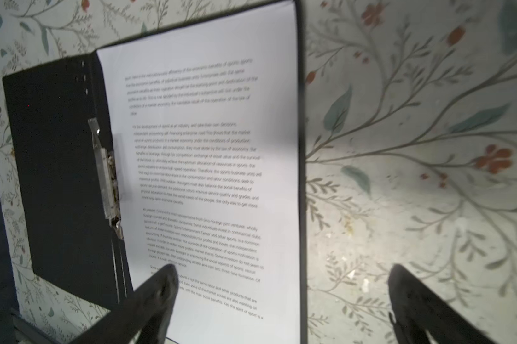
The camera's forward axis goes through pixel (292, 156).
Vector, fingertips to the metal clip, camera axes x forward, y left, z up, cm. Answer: (12.2, 18.3, 4.6)
